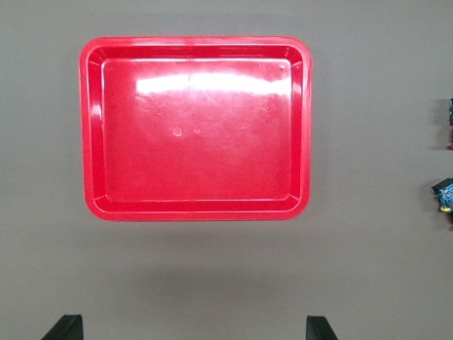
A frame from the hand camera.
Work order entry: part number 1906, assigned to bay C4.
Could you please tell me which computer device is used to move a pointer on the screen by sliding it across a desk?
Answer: A mouse
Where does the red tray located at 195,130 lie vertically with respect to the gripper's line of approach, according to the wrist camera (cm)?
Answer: Up by 10.4 centimeters.
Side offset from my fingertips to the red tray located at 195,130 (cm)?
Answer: Left by 2.8 centimeters.
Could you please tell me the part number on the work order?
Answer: 1906
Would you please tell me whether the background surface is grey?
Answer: Yes, it is
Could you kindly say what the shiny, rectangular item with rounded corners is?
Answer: A tray
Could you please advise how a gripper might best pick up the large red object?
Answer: Pinch it by its edge
